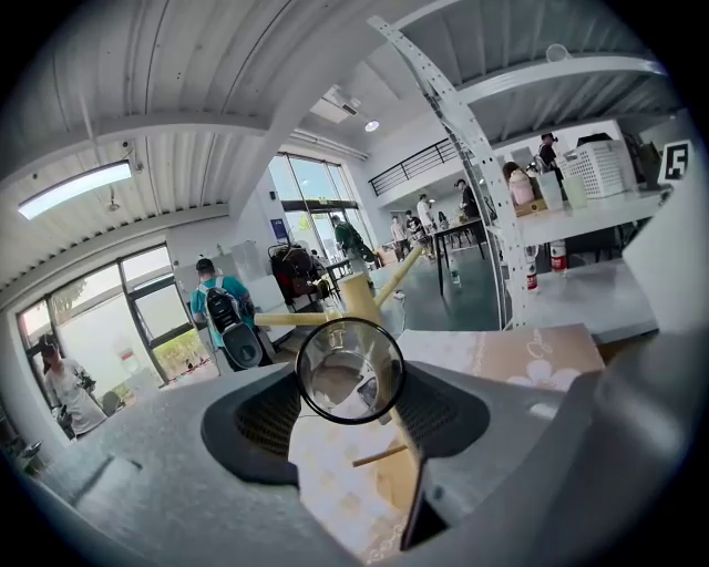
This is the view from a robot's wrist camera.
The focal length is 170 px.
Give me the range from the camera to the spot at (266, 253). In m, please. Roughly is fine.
Depth: 3.1 m.
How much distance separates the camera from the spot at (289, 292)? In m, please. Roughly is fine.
I'd say 3.0 m.
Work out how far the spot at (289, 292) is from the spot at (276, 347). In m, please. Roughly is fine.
Estimated: 1.0 m.
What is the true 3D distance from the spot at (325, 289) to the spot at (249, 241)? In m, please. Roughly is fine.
It comes to 1.8 m.
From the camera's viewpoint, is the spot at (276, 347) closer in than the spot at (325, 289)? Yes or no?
yes
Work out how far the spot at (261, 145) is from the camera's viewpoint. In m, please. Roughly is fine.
Roughly 1.5 m from the viewpoint.
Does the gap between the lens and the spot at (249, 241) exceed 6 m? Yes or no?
no
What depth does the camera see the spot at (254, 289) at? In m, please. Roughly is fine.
About 2.4 m.
